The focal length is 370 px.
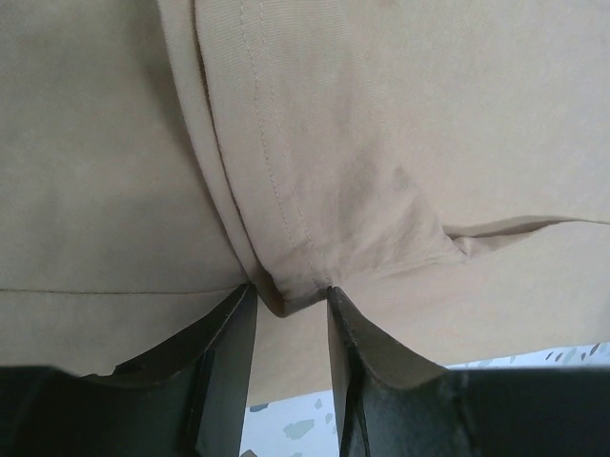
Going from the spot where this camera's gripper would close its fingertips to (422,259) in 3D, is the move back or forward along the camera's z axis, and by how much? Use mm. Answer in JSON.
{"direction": "forward", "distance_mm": 36}

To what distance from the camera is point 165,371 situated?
0.226ft

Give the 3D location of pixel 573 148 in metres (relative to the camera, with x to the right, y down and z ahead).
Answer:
(0.160, -0.051, 0.224)

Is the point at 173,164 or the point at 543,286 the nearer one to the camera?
the point at 173,164

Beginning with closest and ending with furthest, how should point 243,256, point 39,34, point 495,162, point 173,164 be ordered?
point 39,34 < point 173,164 < point 243,256 < point 495,162

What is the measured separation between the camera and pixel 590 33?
0.190m

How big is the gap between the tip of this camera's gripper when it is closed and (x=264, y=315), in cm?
2.6

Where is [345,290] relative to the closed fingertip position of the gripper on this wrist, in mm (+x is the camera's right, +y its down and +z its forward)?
(25, 4, 30)

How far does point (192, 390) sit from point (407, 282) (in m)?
0.155

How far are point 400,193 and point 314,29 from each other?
0.252 ft

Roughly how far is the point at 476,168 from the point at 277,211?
113mm

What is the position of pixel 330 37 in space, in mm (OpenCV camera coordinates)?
(7, -68, 129)

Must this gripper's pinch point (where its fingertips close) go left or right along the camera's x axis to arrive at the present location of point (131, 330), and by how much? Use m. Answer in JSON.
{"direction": "left", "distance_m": 0.061}

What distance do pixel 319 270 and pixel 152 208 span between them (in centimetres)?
7.0

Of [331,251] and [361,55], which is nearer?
[361,55]

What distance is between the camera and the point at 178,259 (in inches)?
5.38

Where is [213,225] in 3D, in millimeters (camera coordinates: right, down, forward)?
(-36, -2, 137)

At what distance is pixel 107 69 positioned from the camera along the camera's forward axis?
10.5 centimetres

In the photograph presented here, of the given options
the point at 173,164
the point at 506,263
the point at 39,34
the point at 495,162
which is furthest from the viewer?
the point at 506,263

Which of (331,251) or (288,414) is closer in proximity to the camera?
(331,251)

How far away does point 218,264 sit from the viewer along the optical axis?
144mm

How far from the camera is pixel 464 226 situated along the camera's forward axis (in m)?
0.206

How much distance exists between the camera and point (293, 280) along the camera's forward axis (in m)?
0.152

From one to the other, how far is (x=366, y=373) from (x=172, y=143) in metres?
0.094

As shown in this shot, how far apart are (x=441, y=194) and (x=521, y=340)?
7.23 inches

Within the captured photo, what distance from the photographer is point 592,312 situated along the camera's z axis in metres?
0.341

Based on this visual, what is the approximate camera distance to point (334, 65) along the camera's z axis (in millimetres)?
134
